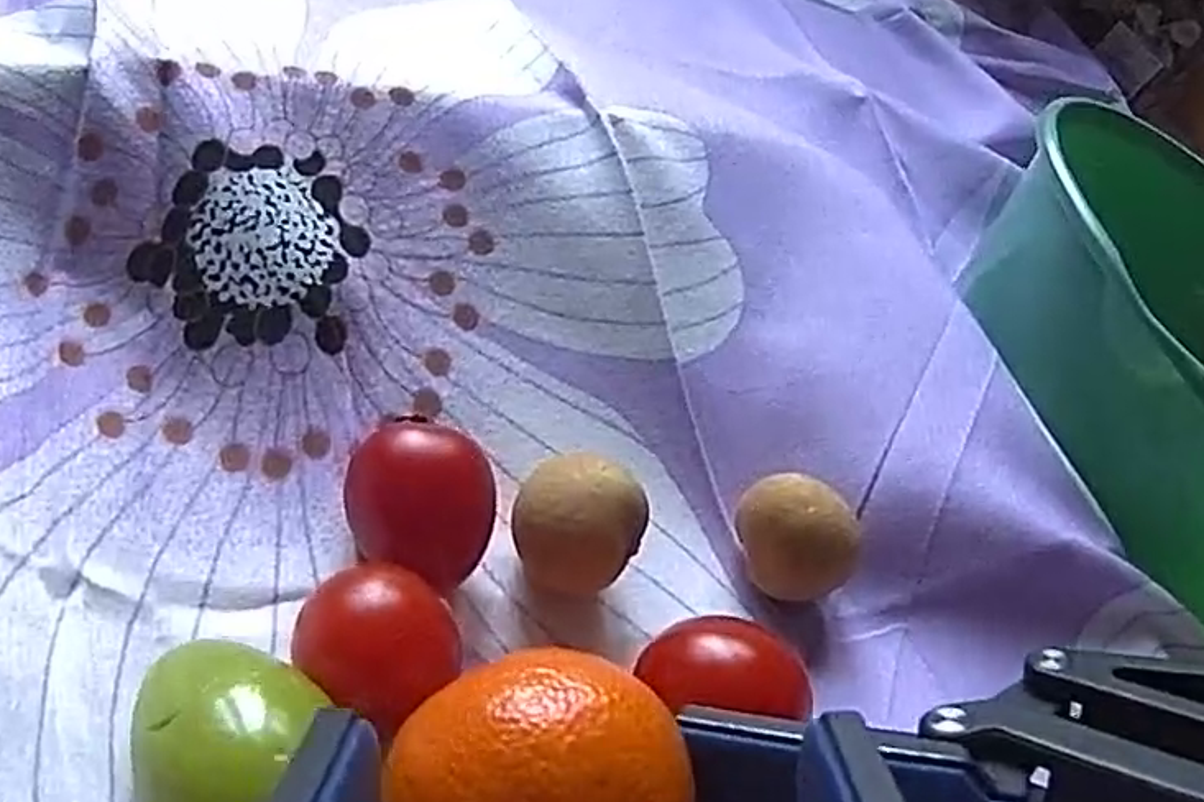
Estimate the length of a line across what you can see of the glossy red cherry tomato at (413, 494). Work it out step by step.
True size ≈ 2.8 cm
Endpoints: (346, 466), (491, 528)
Size in pixels = √((491 − 346)² + (528 − 466)²) = 158 px
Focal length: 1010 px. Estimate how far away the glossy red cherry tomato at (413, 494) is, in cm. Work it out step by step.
Depth = focal length × true size / size in pixels = 1010 × 2.8 / 158 = 17.9 cm
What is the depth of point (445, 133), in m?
0.220
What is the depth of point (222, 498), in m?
0.173
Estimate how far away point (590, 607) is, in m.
0.193
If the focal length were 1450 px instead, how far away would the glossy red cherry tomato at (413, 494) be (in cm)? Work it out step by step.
Depth = focal length × true size / size in pixels = 1450 × 2.8 / 158 = 25.7 cm
